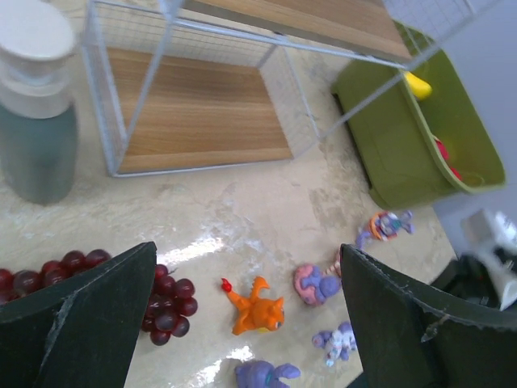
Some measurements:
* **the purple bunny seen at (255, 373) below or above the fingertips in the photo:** below
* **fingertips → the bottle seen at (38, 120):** 20cm
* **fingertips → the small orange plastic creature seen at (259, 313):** 25cm
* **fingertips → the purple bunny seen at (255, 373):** 26cm
